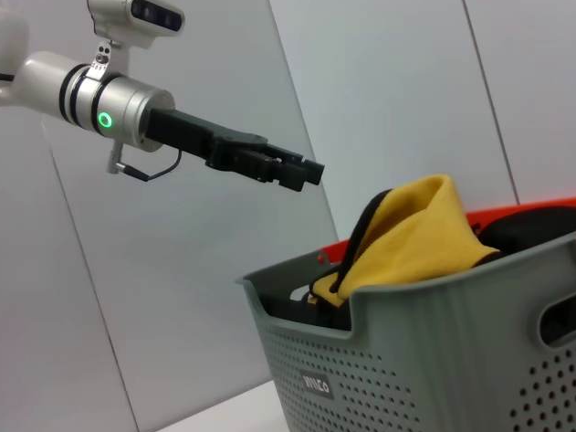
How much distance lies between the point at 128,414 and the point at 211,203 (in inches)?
12.64

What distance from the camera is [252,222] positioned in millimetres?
873

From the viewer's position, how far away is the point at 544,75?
550 millimetres

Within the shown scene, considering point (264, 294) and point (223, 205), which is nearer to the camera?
point (264, 294)

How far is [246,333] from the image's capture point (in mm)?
851

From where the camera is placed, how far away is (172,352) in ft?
2.640

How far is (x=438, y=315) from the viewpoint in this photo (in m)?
0.341

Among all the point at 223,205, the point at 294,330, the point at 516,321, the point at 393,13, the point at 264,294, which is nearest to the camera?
the point at 516,321

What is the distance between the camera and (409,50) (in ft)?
2.283

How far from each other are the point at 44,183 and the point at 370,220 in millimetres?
486

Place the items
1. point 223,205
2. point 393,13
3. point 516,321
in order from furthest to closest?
point 223,205, point 393,13, point 516,321

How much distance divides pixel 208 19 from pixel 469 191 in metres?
0.493

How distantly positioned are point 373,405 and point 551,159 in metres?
0.320

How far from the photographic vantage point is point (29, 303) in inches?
29.06

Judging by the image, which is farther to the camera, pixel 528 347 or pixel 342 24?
pixel 342 24

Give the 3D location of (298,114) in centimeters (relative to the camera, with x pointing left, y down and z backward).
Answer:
(-1.7, -17.0, -92.8)

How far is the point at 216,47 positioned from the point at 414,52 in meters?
0.336

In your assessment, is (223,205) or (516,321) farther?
(223,205)

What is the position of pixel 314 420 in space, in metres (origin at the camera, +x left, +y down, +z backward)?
(-0.025, 0.192, -0.521)

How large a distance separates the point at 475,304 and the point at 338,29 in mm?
572

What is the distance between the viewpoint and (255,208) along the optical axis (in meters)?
0.878

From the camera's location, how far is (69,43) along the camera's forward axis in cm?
78.8

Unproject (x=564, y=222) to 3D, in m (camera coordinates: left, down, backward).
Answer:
(-0.204, 0.005, -0.411)
